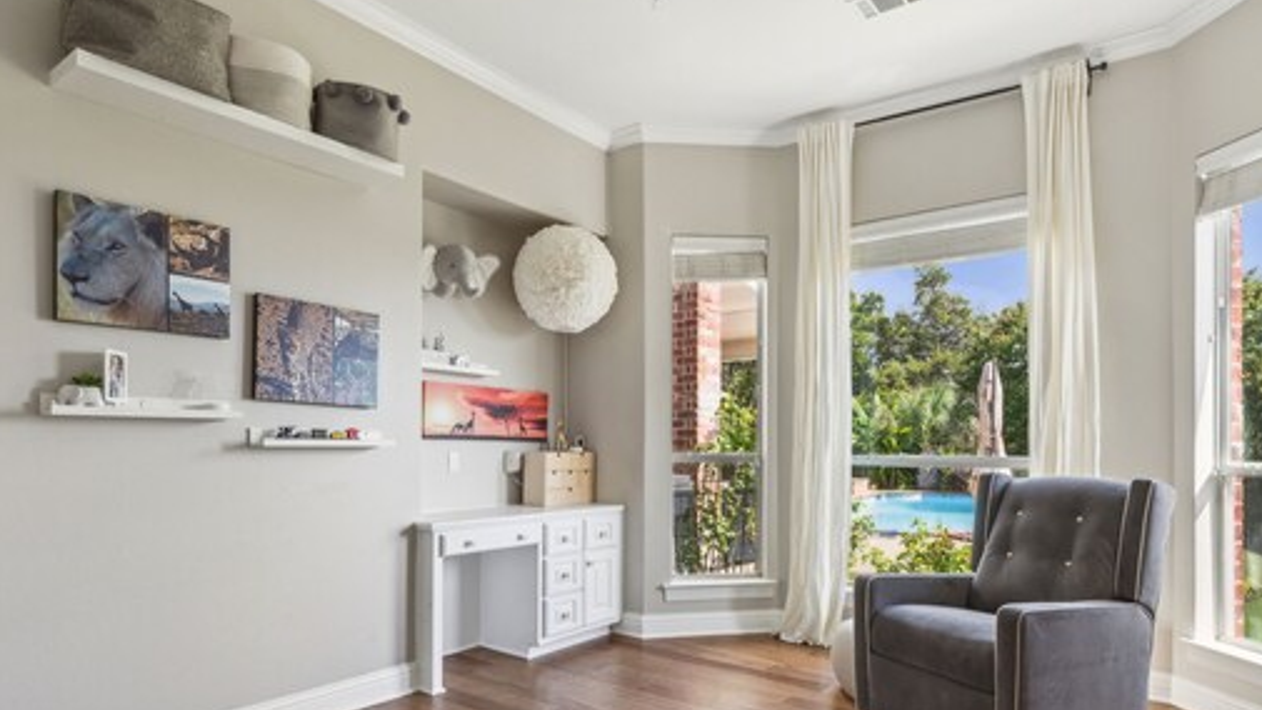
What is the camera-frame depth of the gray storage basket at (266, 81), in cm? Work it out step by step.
Opposite edges: (235, 34), (309, 129)
Real size across the view ≈ 43.0 cm
Size in the image = √((309 - 235)² + (129 - 34)²) = 120 px
Focal length ≈ 740 px
Distance from the camera = focal length · real size / size in the image = 740 · 43.0 / 120 = 265.2 cm
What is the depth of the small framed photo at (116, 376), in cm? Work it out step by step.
Opposite edges: (115, 349), (115, 403)
Real size across the view ≈ 17.1 cm
Size in the image = 403 - 349 = 54 px
Distance from the camera = focal length · real size / size in the image = 740 · 17.1 / 54 = 234.3 cm
